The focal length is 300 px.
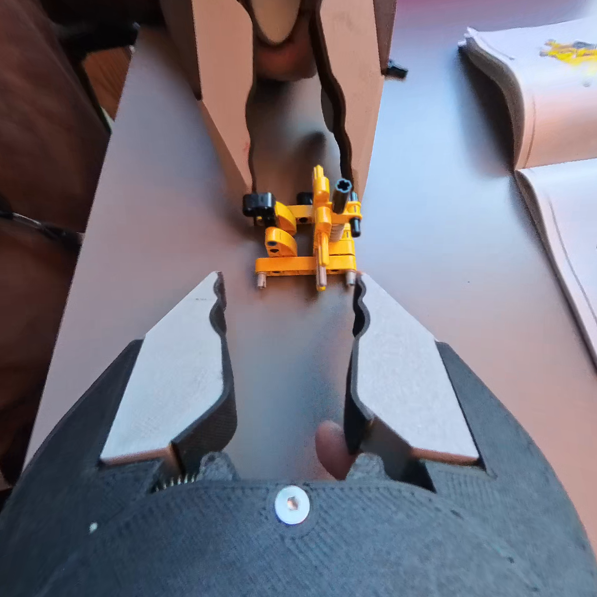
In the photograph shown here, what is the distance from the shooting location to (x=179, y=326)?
0.096m

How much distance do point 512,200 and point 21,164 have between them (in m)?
0.310

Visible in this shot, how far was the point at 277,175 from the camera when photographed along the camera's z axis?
19.1 cm

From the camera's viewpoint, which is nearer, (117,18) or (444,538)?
(444,538)

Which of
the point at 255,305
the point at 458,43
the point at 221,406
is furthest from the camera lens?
the point at 458,43

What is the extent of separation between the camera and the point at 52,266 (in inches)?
8.28

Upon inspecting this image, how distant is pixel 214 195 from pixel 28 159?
0.133 meters

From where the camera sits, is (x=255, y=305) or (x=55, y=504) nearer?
(x=55, y=504)

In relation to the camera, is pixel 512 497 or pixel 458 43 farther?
pixel 458 43

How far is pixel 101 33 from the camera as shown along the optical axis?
321mm

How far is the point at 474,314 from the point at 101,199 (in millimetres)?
237

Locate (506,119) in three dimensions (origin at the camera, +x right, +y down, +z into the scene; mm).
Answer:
(132, -114, 193)

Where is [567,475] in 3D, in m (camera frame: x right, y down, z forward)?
(0.115, 0.076, 0.129)

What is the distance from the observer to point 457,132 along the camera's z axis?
0.193m

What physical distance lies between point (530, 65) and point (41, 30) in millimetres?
331

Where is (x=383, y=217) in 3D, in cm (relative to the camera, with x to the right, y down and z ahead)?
(5.0, -4.8, 17.6)

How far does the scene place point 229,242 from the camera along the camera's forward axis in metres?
0.177

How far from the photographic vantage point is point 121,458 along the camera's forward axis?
5.9 cm

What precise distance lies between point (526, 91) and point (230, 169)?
166 millimetres

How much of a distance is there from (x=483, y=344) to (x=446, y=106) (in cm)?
15.8

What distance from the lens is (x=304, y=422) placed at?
0.142 m

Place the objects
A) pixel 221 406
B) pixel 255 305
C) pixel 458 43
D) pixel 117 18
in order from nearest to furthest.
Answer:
pixel 221 406 → pixel 255 305 → pixel 458 43 → pixel 117 18

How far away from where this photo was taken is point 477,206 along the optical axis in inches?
6.88
